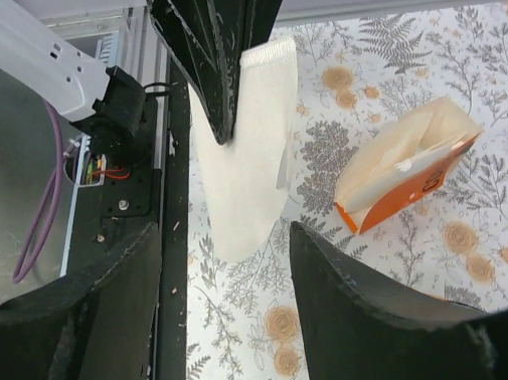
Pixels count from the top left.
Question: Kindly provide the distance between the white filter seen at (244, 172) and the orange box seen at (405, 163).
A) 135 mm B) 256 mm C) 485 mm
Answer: B

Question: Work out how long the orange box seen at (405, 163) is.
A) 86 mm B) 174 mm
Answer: B

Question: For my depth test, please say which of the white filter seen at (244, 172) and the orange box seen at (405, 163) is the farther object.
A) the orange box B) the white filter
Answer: A

